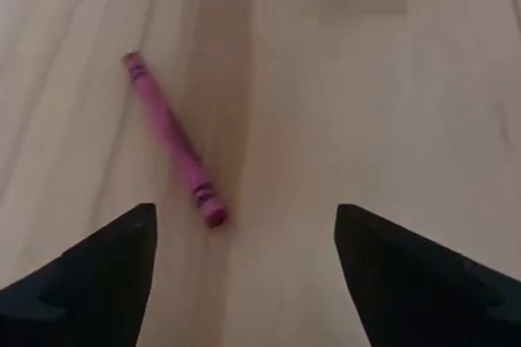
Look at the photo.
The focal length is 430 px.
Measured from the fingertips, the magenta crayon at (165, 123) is 7.1 cm away.
